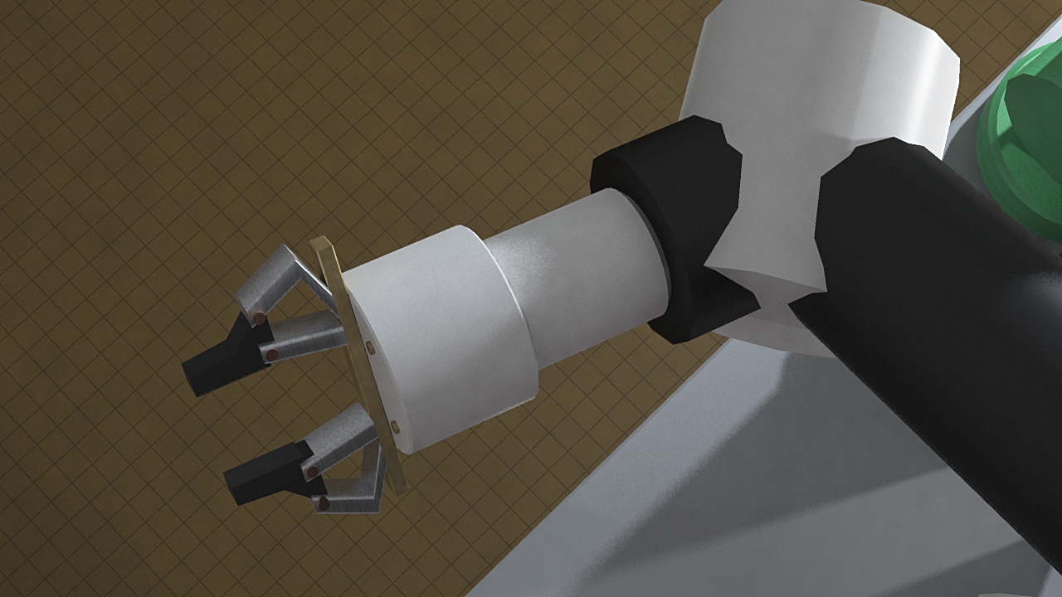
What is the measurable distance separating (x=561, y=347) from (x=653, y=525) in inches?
13.99

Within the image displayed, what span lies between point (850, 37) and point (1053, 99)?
0.30 m

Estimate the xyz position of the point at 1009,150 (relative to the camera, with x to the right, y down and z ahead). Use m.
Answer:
(0.264, -0.082, 0.983)

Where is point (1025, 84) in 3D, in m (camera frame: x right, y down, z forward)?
(0.252, -0.109, 0.909)

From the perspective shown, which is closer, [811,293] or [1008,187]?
[811,293]

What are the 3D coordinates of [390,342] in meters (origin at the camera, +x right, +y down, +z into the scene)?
(-0.047, 0.015, 0.598)

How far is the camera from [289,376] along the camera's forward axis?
6.019 feet

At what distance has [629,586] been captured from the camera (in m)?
0.96

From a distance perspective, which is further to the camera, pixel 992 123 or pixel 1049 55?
pixel 992 123

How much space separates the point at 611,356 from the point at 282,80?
464 millimetres

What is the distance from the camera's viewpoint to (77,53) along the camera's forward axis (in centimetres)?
192.3

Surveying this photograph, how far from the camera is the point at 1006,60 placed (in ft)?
6.30

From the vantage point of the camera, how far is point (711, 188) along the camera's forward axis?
24.76 inches

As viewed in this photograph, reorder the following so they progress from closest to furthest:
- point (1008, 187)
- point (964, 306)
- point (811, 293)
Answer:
1. point (964, 306)
2. point (811, 293)
3. point (1008, 187)

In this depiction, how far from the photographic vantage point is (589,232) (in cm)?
63.1

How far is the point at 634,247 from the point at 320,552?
1216 millimetres

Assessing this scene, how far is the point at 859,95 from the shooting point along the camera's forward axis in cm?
63.3

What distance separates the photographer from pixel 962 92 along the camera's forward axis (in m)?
1.91

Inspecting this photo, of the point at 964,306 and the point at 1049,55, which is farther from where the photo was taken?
the point at 1049,55

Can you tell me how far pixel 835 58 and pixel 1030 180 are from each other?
0.38 metres

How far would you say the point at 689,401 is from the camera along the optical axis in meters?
0.98

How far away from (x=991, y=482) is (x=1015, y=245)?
3.18 inches

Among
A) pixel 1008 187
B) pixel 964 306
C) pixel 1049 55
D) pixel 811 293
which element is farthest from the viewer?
pixel 1008 187
